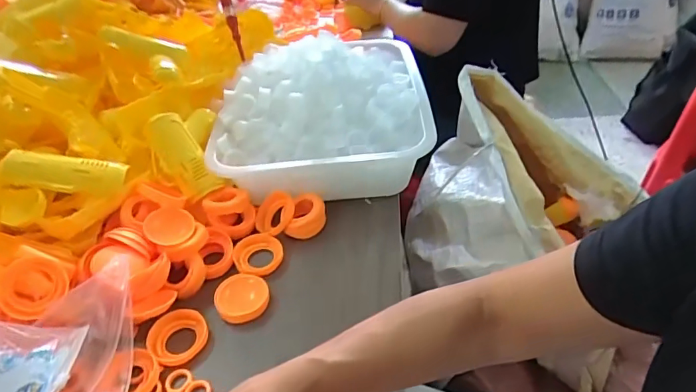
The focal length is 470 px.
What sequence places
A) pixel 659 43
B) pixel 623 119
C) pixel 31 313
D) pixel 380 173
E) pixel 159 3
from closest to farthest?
pixel 31 313
pixel 380 173
pixel 159 3
pixel 623 119
pixel 659 43

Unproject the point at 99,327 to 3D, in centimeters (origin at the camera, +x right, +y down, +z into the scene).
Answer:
(-23.7, 12.5, 44.5)

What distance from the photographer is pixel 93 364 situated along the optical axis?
0.438 meters

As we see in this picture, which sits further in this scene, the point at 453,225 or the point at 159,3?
the point at 159,3

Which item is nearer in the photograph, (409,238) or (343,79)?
(343,79)

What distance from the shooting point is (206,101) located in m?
0.690

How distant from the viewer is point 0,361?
15.60 inches

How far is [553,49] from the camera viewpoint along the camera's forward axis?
2372 millimetres

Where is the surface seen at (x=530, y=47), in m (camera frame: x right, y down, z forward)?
(0.420, -0.341, 1.075)

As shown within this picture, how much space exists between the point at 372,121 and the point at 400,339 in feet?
1.073

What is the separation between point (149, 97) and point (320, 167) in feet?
0.868

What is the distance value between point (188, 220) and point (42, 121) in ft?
0.774

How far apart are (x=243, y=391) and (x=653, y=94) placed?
1.884 metres

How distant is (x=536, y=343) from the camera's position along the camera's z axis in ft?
1.154

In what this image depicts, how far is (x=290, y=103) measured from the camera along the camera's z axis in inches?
24.53

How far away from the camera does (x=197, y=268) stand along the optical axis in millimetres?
534

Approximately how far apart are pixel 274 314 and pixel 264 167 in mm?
172

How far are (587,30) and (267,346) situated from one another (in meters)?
2.268

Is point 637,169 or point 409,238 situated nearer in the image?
point 409,238

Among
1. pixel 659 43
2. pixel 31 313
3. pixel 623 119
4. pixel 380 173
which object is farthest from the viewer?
pixel 659 43

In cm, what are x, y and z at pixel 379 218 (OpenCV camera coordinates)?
(4.1, 2.9, 61.3)

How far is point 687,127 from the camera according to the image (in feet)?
4.476

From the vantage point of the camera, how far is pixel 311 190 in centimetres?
60.7
